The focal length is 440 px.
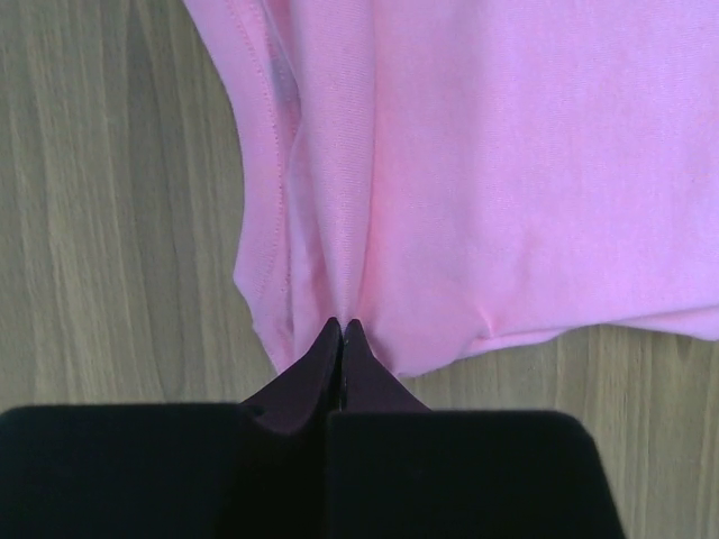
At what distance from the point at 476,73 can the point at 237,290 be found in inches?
4.75

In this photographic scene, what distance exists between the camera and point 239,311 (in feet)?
0.581

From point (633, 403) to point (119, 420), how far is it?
21.1 cm

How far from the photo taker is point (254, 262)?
16.9 cm

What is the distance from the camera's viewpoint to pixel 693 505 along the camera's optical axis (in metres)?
0.198

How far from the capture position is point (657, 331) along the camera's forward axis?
0.604ft

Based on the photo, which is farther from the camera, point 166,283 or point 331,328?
point 166,283

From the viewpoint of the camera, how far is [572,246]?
6.55 inches

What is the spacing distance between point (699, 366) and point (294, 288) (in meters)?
0.175

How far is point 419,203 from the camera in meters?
0.164

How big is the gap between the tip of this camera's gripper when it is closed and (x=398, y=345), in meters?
0.031

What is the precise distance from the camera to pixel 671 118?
6.27 inches

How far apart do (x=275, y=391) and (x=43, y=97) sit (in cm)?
15.6

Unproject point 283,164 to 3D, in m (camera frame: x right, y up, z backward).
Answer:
(-0.029, 0.041, -0.160)

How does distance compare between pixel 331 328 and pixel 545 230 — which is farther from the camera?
pixel 545 230

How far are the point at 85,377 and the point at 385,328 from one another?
0.126 m

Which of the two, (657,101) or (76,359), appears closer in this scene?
(657,101)

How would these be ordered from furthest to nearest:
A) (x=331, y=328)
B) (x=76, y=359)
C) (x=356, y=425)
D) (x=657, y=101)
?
(x=76, y=359), (x=657, y=101), (x=331, y=328), (x=356, y=425)

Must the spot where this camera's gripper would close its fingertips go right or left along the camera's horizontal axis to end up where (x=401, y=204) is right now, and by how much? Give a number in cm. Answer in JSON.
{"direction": "right", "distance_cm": 2.0}

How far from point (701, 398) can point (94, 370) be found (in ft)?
0.849

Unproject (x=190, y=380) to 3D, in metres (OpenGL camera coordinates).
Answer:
(-0.071, -0.043, -0.182)

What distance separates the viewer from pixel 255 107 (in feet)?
0.519

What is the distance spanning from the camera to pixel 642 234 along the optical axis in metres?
0.166

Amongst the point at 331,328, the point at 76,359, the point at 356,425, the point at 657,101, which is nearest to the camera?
the point at 356,425

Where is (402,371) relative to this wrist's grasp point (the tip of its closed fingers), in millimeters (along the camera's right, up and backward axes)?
(22, -22, -26)

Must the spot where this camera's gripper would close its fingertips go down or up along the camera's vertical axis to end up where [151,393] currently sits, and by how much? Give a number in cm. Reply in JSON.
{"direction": "down", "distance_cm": 3.3}

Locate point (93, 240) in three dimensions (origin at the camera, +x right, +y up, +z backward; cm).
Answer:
(-10.6, 1.4, -17.1)
